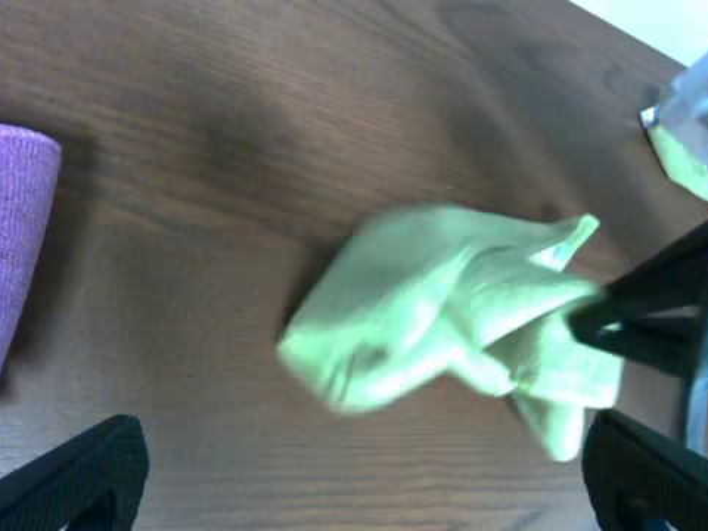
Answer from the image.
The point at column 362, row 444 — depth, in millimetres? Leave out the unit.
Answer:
308
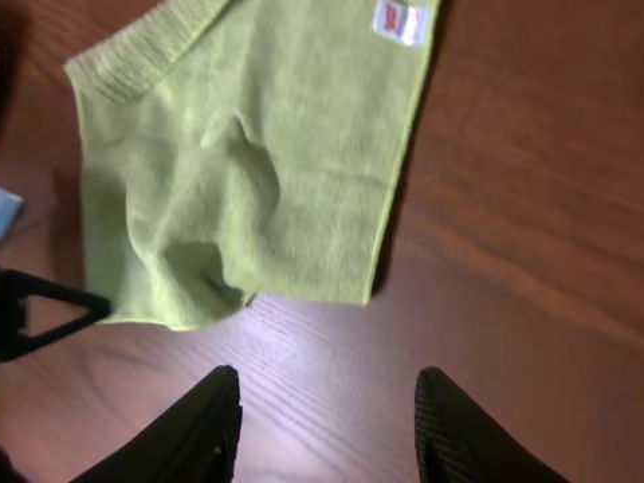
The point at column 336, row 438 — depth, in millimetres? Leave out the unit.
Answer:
325
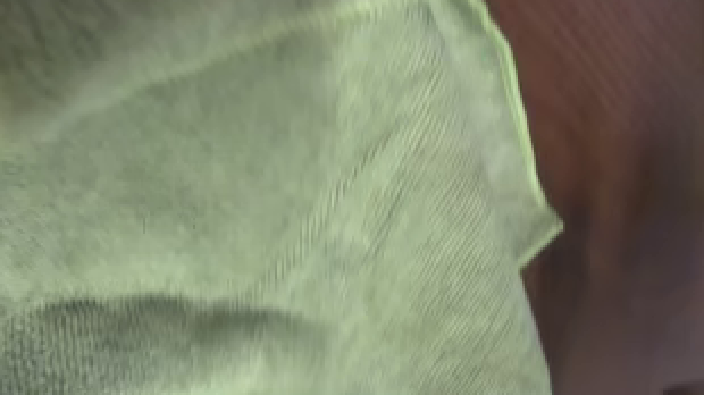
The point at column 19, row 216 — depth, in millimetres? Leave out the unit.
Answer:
151
